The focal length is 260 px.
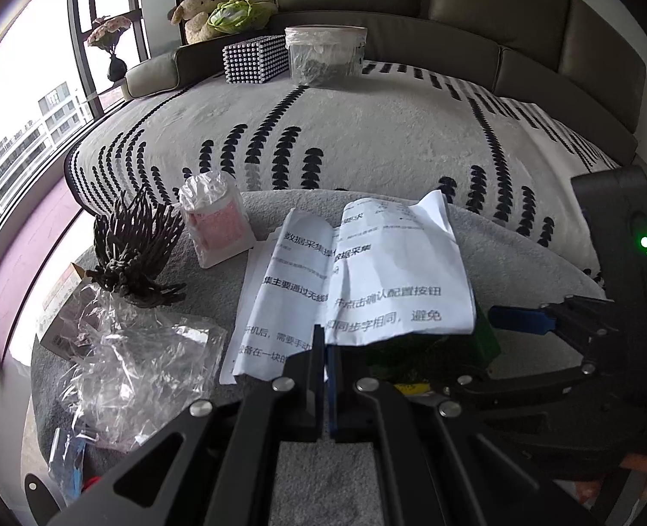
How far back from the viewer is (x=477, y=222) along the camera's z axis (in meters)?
0.27

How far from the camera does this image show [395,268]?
12.6cm

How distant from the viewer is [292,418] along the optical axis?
0.226 ft

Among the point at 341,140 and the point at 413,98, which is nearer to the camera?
the point at 341,140

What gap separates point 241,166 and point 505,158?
43.4 centimetres

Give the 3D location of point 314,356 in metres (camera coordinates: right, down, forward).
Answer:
(-0.004, 0.036, 0.098)

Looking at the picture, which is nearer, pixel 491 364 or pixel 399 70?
pixel 491 364

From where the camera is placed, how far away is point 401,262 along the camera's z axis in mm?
127

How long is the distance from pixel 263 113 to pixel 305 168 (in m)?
0.15

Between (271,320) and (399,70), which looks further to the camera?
(399,70)

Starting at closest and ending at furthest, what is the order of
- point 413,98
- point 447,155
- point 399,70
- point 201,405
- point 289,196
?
point 201,405 < point 289,196 < point 447,155 < point 413,98 < point 399,70

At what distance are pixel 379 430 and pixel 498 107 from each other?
0.81 meters

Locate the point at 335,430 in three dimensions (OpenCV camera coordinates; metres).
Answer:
(0.004, 0.049, 0.066)

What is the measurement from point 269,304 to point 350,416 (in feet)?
0.33

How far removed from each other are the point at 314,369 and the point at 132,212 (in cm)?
22.8

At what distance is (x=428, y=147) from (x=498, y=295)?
0.775 feet

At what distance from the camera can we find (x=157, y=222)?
8.58 inches

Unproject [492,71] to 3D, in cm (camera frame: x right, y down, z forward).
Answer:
(63.7, -73.4, 64.2)

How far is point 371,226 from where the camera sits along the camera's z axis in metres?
0.15

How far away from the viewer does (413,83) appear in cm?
49.9

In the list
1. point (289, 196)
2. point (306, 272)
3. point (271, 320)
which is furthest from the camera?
point (289, 196)

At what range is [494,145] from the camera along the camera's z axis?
35.7 cm

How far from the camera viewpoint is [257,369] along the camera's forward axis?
0.13m
